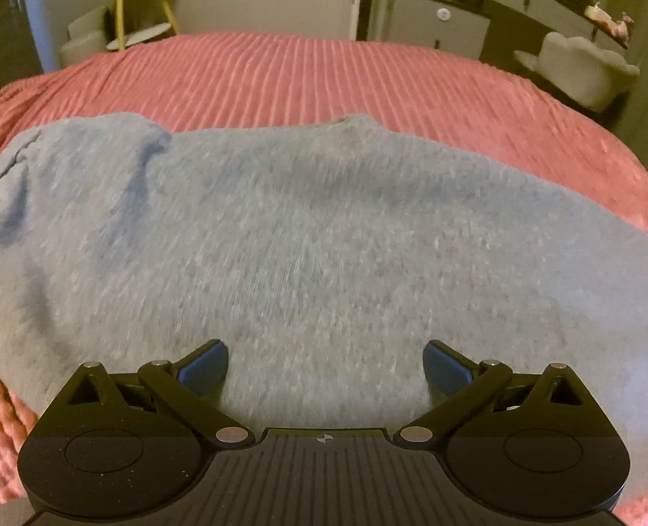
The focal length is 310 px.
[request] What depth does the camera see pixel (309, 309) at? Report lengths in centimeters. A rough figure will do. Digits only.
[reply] 15
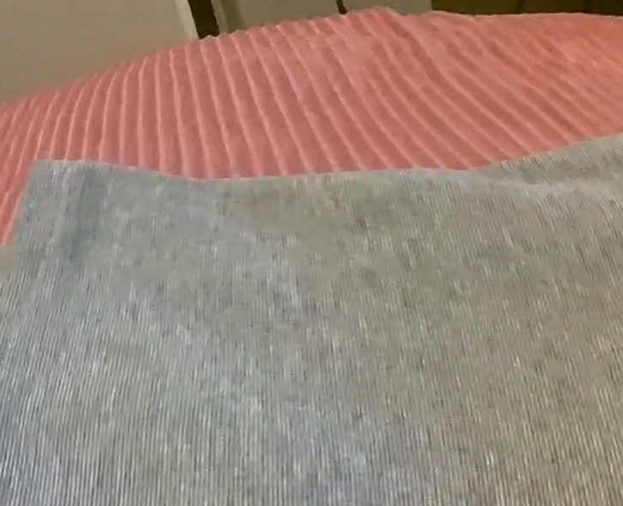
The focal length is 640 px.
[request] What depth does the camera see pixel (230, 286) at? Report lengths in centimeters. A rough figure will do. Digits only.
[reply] 20
